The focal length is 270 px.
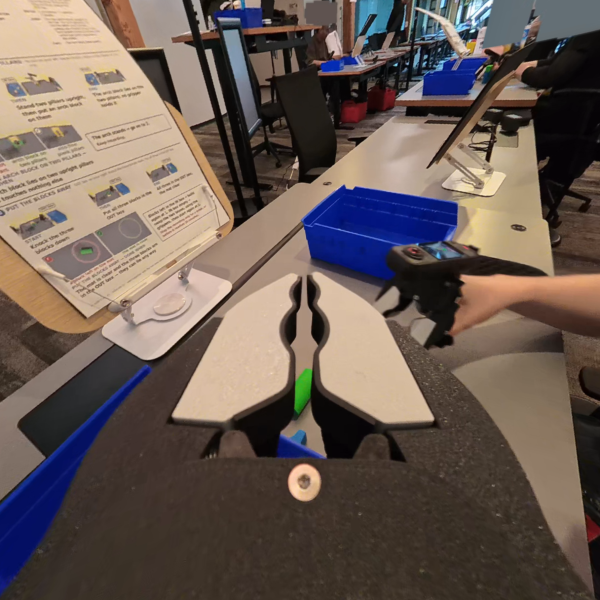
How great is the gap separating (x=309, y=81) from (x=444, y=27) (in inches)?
42.25

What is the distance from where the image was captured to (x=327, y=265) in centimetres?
62.9

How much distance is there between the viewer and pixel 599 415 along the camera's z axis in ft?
2.758

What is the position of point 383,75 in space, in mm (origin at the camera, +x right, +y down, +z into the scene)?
(1458, -3876, 4510)

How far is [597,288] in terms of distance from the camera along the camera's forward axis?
1.120ft

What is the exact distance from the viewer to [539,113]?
151.7 centimetres

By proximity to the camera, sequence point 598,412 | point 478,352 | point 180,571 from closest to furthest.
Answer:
1. point 180,571
2. point 478,352
3. point 598,412

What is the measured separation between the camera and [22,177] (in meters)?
0.313

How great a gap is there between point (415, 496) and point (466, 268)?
330 millimetres

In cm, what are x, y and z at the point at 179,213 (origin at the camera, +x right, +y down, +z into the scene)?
(-19.8, -14.3, 45.0)

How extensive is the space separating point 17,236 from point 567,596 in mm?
463

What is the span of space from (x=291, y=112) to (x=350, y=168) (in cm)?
47.4

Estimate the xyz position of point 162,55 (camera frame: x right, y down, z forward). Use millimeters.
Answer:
(-419, -753, 826)

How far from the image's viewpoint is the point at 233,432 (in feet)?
0.206

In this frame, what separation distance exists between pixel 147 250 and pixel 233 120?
252.6 cm

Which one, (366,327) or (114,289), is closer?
(366,327)

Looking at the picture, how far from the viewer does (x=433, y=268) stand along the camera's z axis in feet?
0.944

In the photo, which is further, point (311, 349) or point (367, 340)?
point (311, 349)

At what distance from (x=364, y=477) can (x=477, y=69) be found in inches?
97.10

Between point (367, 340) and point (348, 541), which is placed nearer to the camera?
point (348, 541)

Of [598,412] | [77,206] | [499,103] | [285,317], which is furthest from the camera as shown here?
[499,103]

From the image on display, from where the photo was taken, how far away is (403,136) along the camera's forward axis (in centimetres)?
139.9

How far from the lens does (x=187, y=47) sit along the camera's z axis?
437.6 cm
